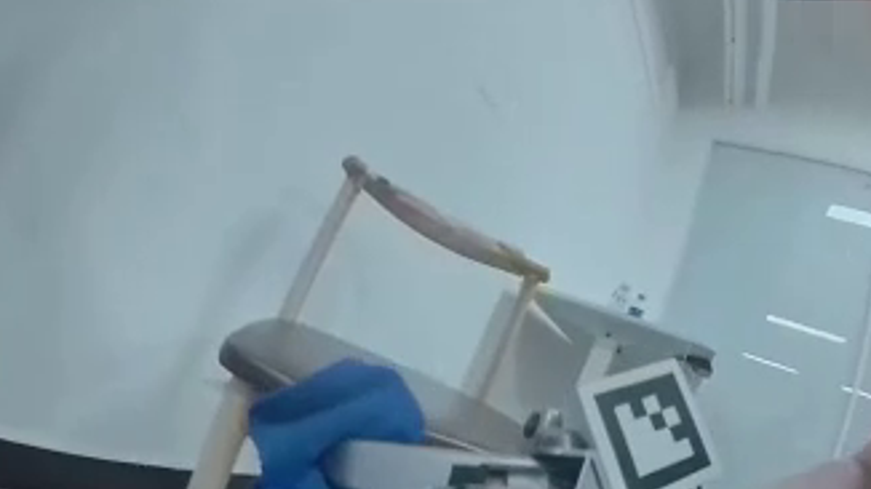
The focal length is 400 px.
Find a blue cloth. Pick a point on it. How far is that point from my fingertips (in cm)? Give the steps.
Where the fingertips would meet: at (475, 481), depth ≈ 11.0 cm
Blue cloth: at (348, 399), depth ≈ 19.3 cm
Ahead = object depth - fingertip depth = 19.3 - 11.0 = 8.3 cm
Right of the fingertips ≈ -5.7 cm
Down from the fingertips ≈ -0.2 cm
Straight-line distance = √(ahead² + right² + down²) = √(8.3² + (-5.7)² + (-0.2)²) = 10.1 cm
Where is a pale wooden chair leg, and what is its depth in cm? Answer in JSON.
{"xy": [217, 455], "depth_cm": 26.5}
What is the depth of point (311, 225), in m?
0.690
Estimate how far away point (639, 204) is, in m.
2.115
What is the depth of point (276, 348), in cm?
32.0
